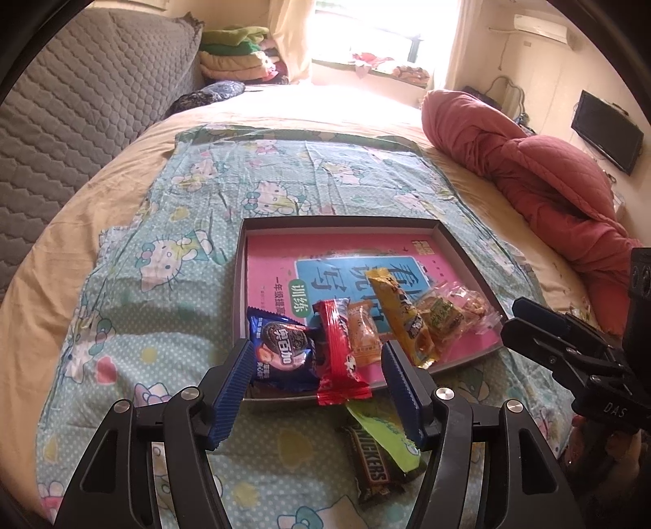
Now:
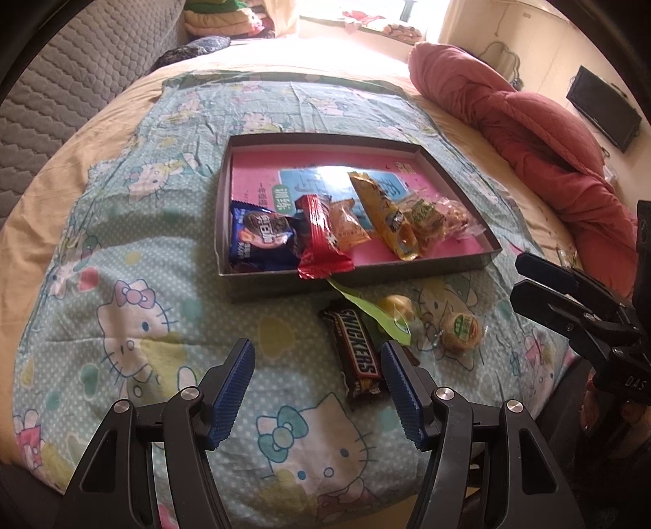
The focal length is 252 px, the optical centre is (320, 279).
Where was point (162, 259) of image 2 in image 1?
[179, 362]
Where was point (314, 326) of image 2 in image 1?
[331, 438]
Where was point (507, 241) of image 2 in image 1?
hidden
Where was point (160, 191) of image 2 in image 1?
[173, 281]
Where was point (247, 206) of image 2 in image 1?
[265, 315]
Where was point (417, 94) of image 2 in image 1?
[430, 146]
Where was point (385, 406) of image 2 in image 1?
[392, 502]
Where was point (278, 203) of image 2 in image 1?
[296, 304]
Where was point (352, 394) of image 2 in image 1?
[364, 497]
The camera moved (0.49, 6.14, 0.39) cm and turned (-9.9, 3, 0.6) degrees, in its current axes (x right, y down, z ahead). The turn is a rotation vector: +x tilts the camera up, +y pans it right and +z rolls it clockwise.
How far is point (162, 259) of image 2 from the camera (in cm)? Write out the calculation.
Same point in image 1: (179, 362)
Lens distortion: too large to triangulate
Estimated depth ~ 19.6 cm
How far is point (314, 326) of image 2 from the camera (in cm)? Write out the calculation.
Same point in image 1: (331, 438)
Lens distortion: too large to triangulate
Estimated depth ~ 19.2 cm
